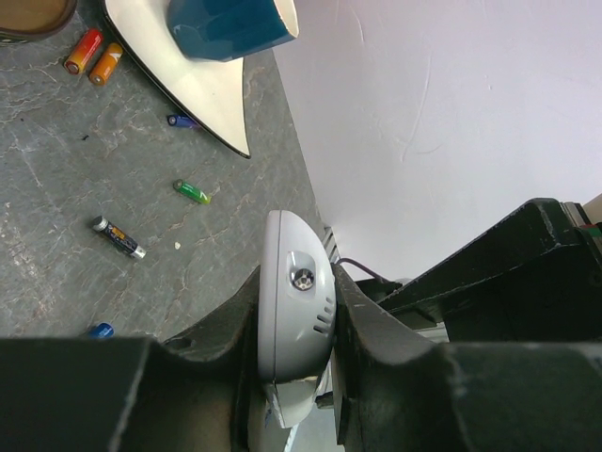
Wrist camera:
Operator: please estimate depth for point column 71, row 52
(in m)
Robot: 0.248 metres
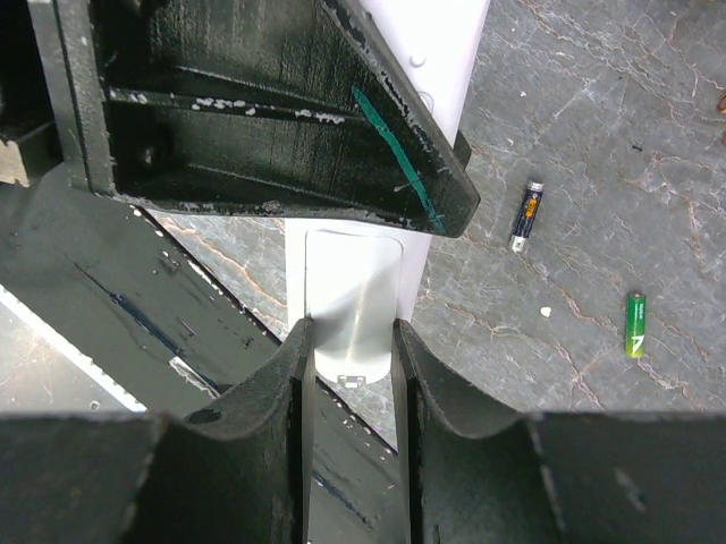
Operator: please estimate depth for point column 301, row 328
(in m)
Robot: 0.132 metres
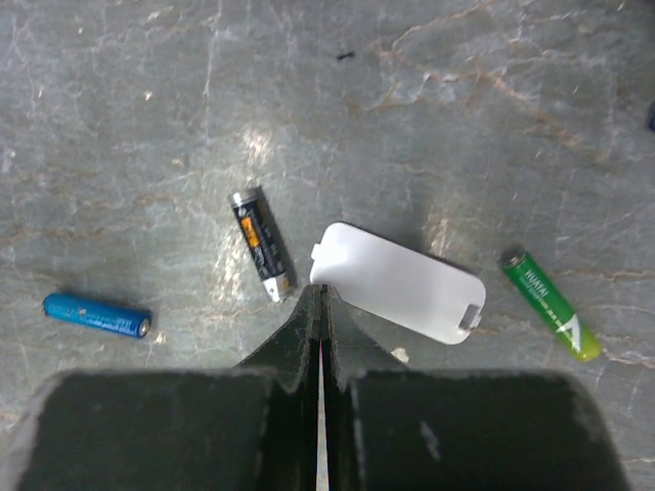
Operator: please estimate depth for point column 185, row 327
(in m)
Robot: 0.164 metres
